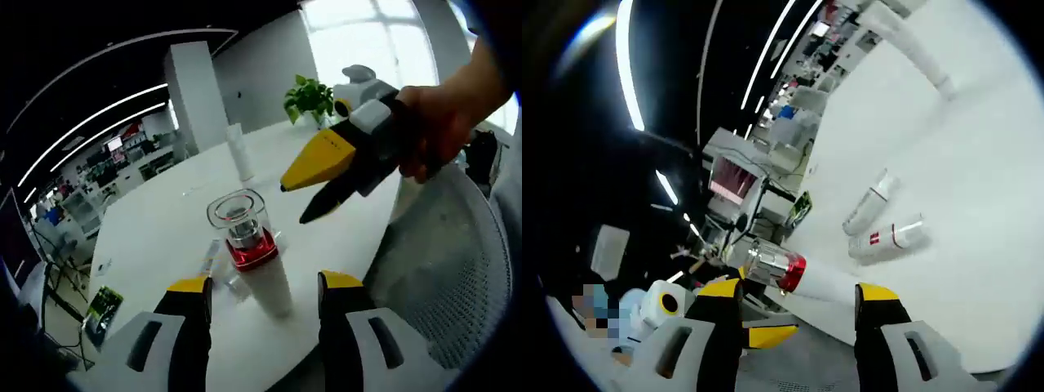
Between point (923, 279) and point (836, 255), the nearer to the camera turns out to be point (923, 279).
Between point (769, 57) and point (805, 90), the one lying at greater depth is point (769, 57).
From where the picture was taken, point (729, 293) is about 8.2 cm away.
